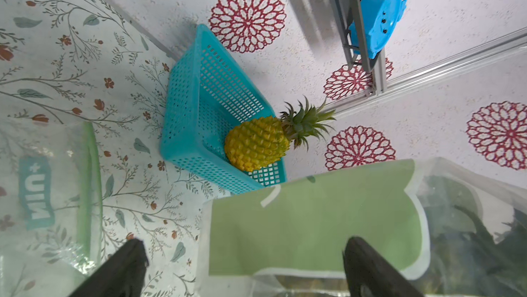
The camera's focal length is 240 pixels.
The forward distance from the fingertips along the gripper's pointing direction to the bag at column 13, row 173 is 4.6 inches.
The lateral shift required before the jaws line up with the bag at column 13, row 173 is 8.8 inches to the left.
